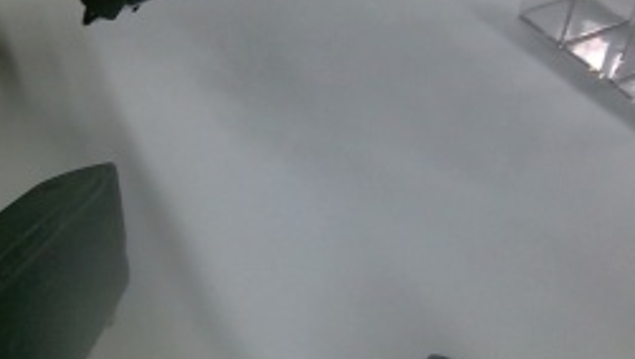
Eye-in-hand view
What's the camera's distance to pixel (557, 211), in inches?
9.4 in.
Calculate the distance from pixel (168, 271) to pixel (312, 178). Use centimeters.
7.7 cm.
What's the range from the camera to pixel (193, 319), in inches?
8.5 in.
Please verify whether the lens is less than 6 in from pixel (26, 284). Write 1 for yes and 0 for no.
1
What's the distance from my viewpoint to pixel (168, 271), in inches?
9.1 in.
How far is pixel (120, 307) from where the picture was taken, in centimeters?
22.2 cm.
